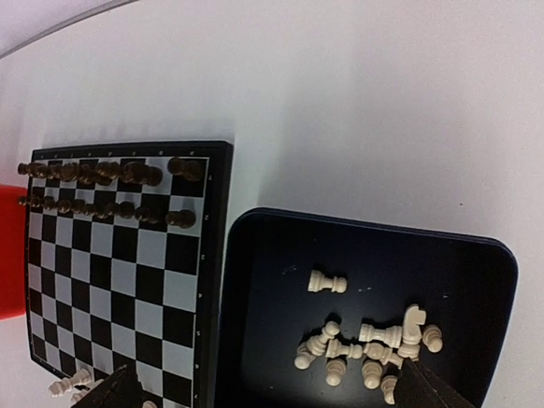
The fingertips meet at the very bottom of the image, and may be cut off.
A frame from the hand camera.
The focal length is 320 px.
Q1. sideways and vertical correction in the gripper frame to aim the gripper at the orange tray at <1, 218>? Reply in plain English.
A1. It's 0.333 m left and 0.041 m down in the gripper's frame.

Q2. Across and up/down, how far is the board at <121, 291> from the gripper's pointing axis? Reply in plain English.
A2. To line the gripper up with the board at <121, 291> in its own frame, it should move 0.137 m left and 0.092 m down.

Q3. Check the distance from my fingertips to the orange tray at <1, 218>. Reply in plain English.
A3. 0.401 m from the fingertips.

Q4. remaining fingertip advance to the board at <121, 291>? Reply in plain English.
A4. Something like 0.161 m.

